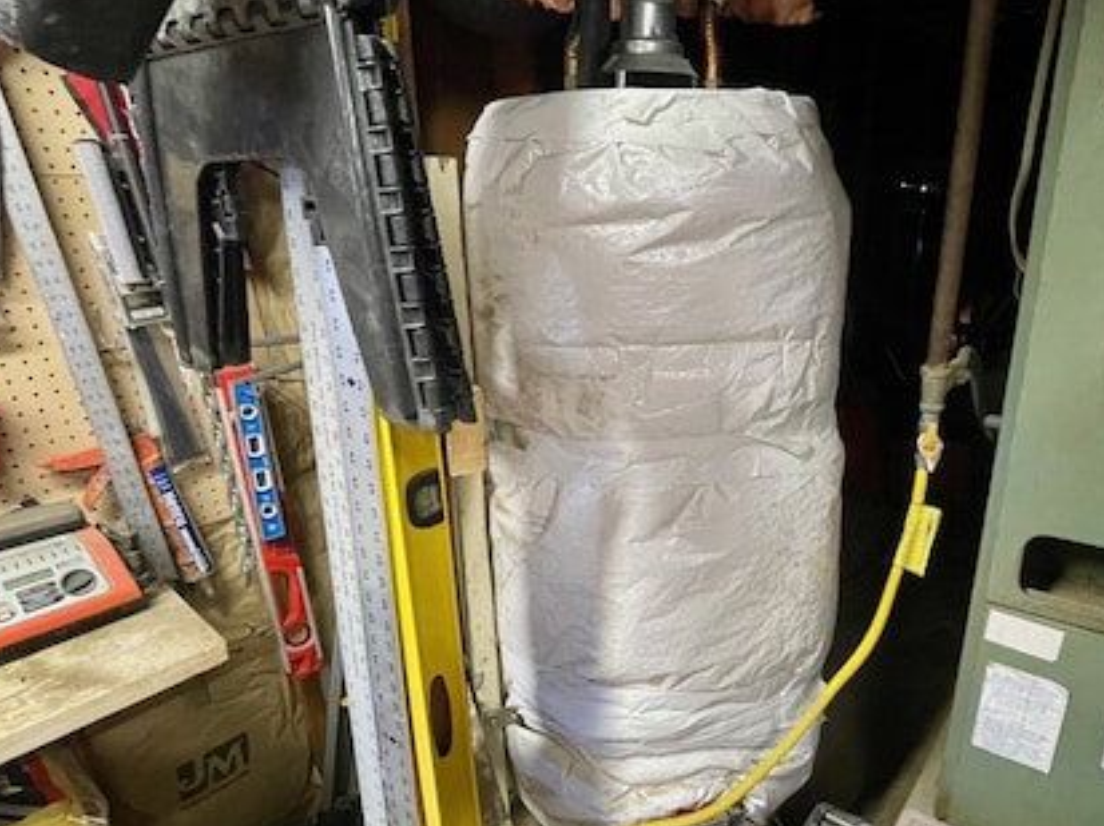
Camera-to-white insulated water heater wrap range (inches)? A rough figure will do. 44
The yellow level — depth (inches)? A rough figure will do. 39
What is the depth separation between the point at column 418, row 380 and the point at column 1054, row 327, the farther of the two (inches)? A rough figure will do. 19
By how much does the camera's distance to the yellow flexible gas connector at pixel column 813, row 709 exceed its distance to the point at column 723, row 260 (inches)? A rough figure will do. 11
From the camera, how far is the point at column 54, row 576 (inches)? A rough figure will do. 47
